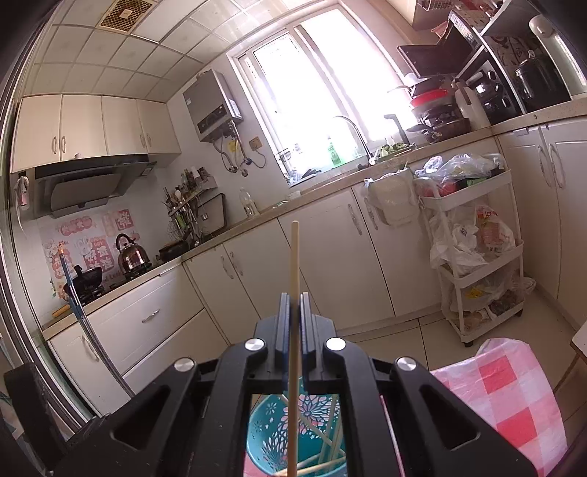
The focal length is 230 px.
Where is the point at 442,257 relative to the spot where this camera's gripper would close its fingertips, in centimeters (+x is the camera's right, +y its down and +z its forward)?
(50.3, 0.4, 52.5)

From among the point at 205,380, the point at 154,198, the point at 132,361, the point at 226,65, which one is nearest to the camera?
the point at 205,380

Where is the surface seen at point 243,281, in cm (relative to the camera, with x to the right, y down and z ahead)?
(-28.8, 20.0, 123.7)

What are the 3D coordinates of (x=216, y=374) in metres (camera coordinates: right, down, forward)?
(-0.025, 0.042, 0.061)

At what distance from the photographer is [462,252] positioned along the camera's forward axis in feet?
1.980

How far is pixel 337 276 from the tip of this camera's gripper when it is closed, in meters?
0.952

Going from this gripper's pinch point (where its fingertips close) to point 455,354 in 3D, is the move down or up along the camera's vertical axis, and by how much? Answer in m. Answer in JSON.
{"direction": "down", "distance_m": 0.404}

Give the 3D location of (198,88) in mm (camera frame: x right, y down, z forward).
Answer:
(-767, -1250, 1353)

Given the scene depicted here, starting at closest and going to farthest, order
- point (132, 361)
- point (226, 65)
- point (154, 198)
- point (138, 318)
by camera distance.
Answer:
point (132, 361) < point (138, 318) < point (226, 65) < point (154, 198)

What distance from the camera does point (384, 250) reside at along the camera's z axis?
3.075ft

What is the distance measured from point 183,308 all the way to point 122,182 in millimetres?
1083

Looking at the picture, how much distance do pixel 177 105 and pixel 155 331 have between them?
195.4 centimetres

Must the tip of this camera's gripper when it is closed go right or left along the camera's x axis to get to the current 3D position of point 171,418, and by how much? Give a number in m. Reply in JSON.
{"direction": "left", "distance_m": 0.032}

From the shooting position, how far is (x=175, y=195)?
168.6 cm

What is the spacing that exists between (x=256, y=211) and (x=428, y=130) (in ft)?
4.026

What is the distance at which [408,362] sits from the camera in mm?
64

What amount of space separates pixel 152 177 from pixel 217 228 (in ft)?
3.057

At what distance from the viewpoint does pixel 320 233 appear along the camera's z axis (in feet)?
3.334

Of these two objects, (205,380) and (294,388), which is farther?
(294,388)

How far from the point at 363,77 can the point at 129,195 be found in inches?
83.86

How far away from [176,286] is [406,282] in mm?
1292

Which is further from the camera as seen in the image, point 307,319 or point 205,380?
point 307,319

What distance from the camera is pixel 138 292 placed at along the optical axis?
99.3cm

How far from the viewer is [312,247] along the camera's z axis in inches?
41.30

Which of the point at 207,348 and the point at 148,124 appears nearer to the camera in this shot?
the point at 207,348

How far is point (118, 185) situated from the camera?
1.310m

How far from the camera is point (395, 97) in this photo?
115.9cm
